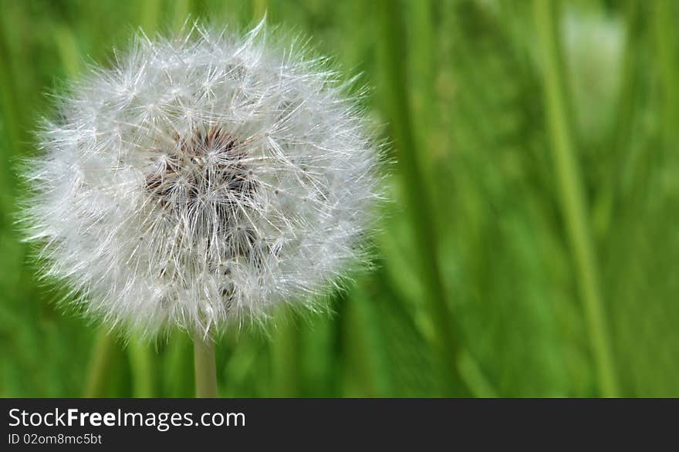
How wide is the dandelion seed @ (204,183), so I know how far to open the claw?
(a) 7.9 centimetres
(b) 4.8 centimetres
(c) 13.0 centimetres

(b) 4.8 centimetres

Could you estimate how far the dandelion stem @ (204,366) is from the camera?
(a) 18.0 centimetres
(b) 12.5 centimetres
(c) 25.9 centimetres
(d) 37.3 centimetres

(b) 12.5 centimetres

